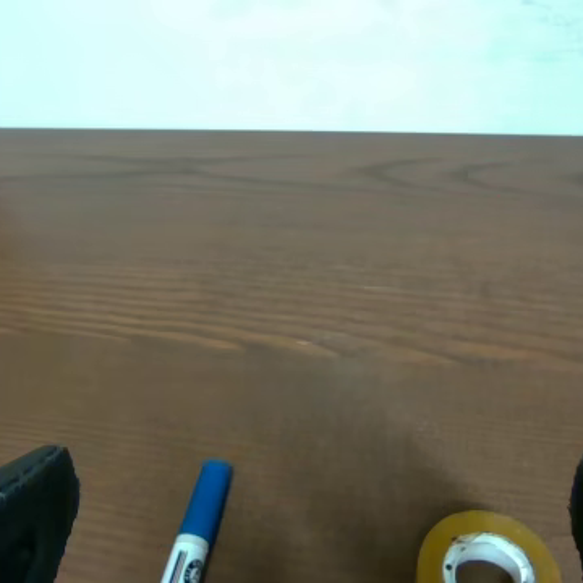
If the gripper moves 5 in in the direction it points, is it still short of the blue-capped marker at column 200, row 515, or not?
No
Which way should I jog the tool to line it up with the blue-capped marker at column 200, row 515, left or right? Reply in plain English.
Measured against the claw, the blue-capped marker at column 200, row 515 lies left.
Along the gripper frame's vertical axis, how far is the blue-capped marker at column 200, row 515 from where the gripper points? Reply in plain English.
The TCP, moving up or down in the gripper's own frame to center on the blue-capped marker at column 200, row 515, needs to go 4.8 in down.
